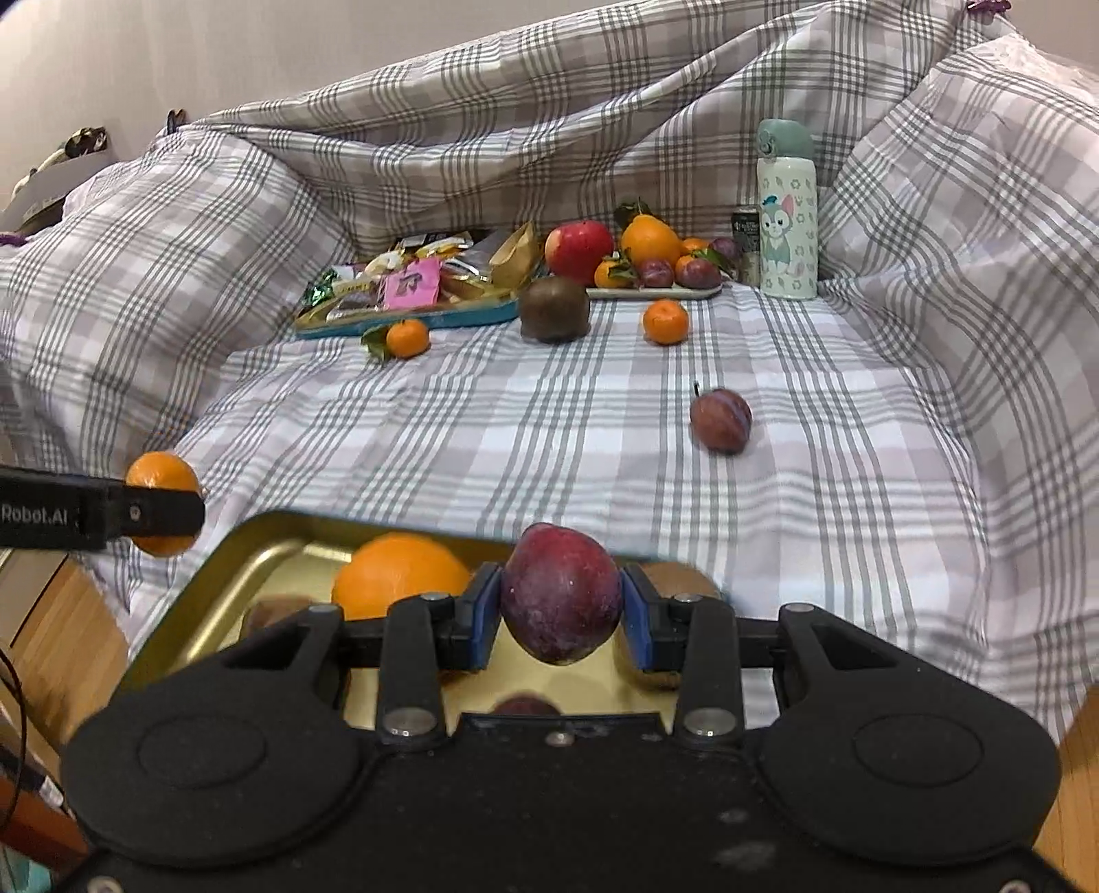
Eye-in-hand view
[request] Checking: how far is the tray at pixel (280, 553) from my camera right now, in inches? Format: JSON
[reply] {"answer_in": 12.5}
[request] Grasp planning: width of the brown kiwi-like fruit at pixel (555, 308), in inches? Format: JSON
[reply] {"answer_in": 2.5}
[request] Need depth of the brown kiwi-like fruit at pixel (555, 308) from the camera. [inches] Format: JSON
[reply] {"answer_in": 17.5}
